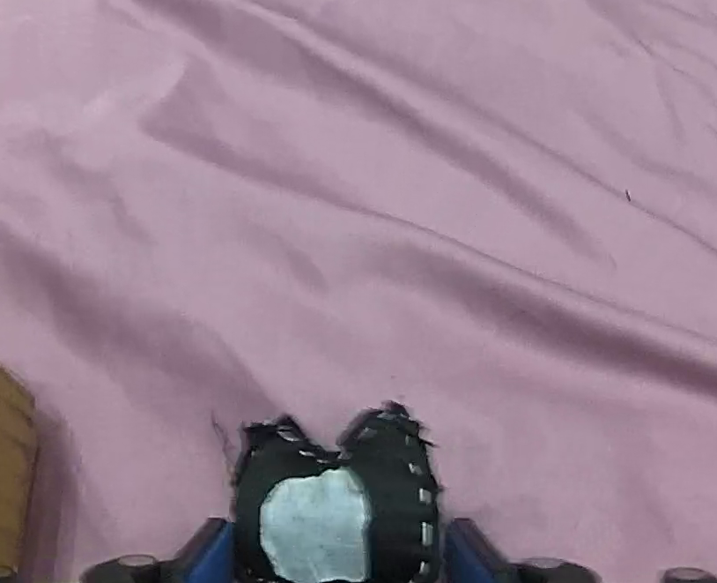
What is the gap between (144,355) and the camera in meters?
0.177

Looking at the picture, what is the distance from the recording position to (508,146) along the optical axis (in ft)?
0.757

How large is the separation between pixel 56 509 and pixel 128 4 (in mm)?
245

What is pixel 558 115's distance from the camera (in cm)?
24.4

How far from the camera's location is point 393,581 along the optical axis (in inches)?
4.81

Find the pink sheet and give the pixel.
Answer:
(526, 186)

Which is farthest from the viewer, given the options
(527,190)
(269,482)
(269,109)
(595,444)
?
(269,109)

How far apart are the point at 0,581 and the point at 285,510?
0.203ft

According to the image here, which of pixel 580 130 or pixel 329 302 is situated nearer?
pixel 329 302

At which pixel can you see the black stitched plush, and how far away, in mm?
(328, 548), 124 mm

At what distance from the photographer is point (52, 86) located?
9.95 inches

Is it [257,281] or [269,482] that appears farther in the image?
[257,281]

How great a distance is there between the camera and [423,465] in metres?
0.134

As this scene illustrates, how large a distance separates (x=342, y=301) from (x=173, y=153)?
87 millimetres

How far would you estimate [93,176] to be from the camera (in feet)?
0.707

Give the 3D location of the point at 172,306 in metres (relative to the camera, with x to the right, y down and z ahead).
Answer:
(-0.054, 0.004, 0.184)

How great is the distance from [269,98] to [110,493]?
15.7cm

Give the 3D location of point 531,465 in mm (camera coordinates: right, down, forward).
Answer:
(45, 44, 161)

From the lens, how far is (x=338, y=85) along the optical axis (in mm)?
246
